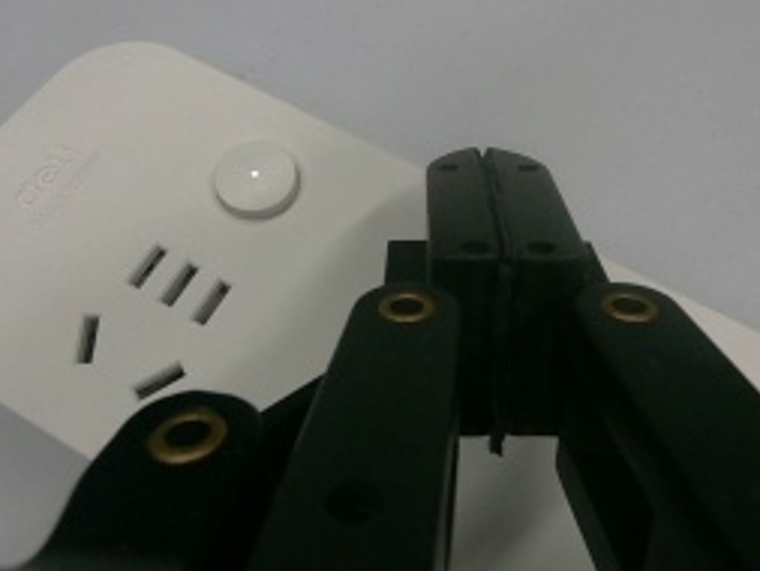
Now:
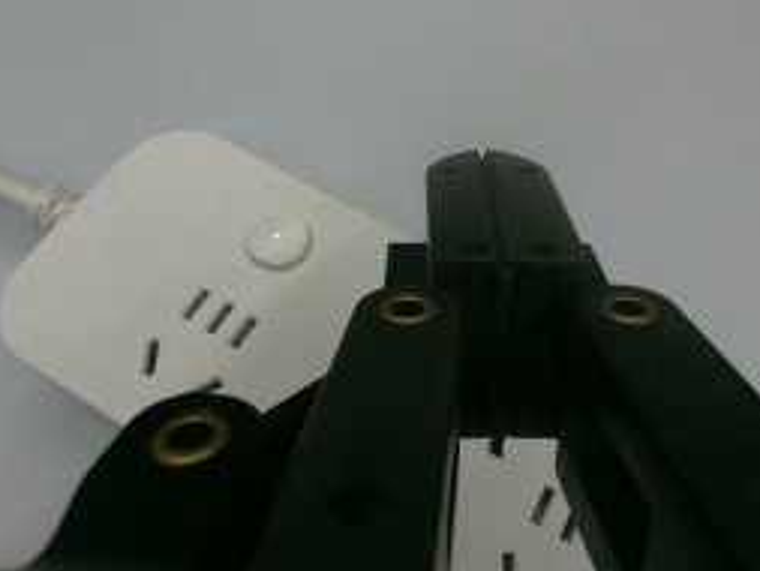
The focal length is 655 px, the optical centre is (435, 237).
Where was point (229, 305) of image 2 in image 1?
[193, 267]
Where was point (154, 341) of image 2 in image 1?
[92, 317]
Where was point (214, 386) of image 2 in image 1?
[175, 375]
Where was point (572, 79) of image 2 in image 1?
out of view
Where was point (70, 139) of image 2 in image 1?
[1, 67]
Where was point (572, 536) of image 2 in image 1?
hidden
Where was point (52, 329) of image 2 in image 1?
out of view
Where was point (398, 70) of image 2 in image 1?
out of view
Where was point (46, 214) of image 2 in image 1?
out of view
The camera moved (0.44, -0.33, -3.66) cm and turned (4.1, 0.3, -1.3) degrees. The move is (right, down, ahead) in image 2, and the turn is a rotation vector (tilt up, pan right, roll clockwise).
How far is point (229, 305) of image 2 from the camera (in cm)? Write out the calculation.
Same point in image 1: (193, 267)
Lens distortion: small
Without the rotation = (193, 267) rotated by (-4.1, -0.3, 1.3) degrees = (187, 309)
Shift in x = 187 − 229 = -42 px
Pixels from centre = 187 − 435 = -248 px
Depth = (focal length × move right − pixels from centre × move ahead) ÷ shift = (655 × 0.44 − (-248) × (-3.66)) ÷ (-42) = (288.2 − 907.68) ÷ (-42) = -619.48 ÷ (-42) = 14.7 cm
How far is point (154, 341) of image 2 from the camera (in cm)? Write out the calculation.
Same point in image 1: (92, 317)
Lens distortion: small
Without the rotation = (92, 317) rotated by (-4.1, -0.3, 1.3) degrees = (82, 357)
Shift in x = 82 − 154 = -72 px
Pixels from centre = 82 − 435 = -353 px
Depth = (focal length × move right − pixels from centre × move ahead) ÷ shift = (655 × 0.44 − (-353) × (-3.66)) ÷ (-72) = (288.2 − 1291.98) ÷ (-72) = -1003.78 ÷ (-72) = 13.9 cm
